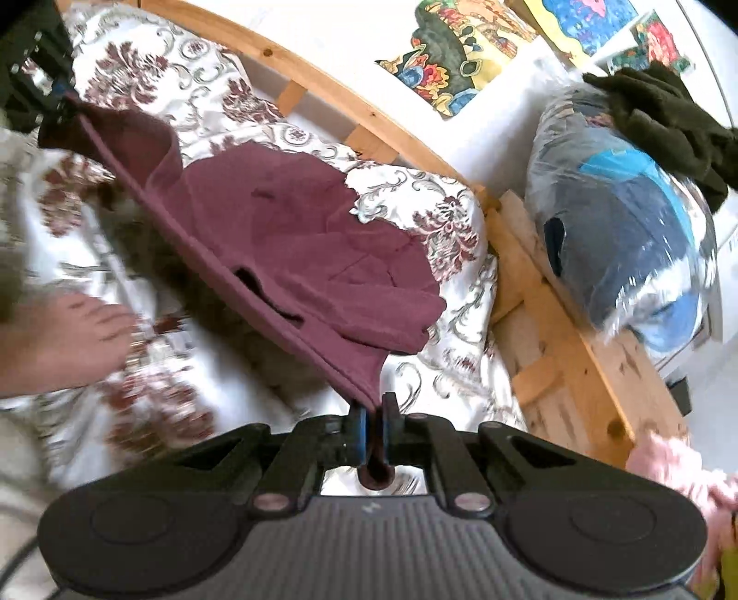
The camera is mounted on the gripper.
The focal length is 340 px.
From pixel (596, 83), how far is pixel (94, 351)? I need it in cm. Just the number.

93.8

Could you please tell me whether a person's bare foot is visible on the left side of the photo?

Yes, a bare foot is visible on the left side.

What depth does the camera see the shiny white bedspread seen at (438, 369) at? I need it in cm. Just the number.

39.5

Q: distance between pixel (124, 319) and the shiny white bedspread seen at (438, 369)? I need it in cm. Just the number.

33.5

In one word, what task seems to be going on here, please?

Folding

Let me know the depth of pixel (94, 351). I need it in cm. Just the number.

20.0

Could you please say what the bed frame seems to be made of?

The bed frame seems to be made of wood.

